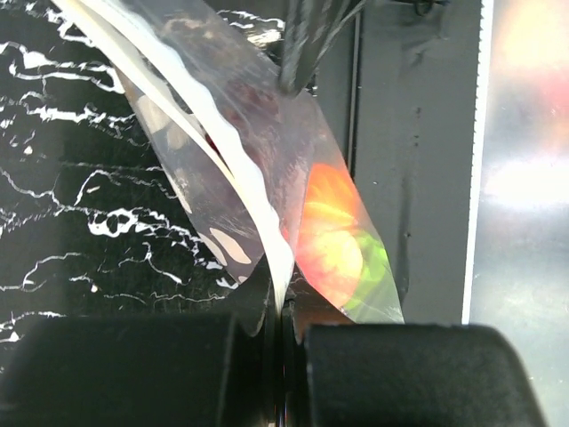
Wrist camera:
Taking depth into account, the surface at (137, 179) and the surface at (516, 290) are 15 inches apart.
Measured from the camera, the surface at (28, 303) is 12 inches away.
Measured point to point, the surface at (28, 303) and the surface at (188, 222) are 6 inches apart.
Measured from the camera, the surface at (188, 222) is 13 inches away.
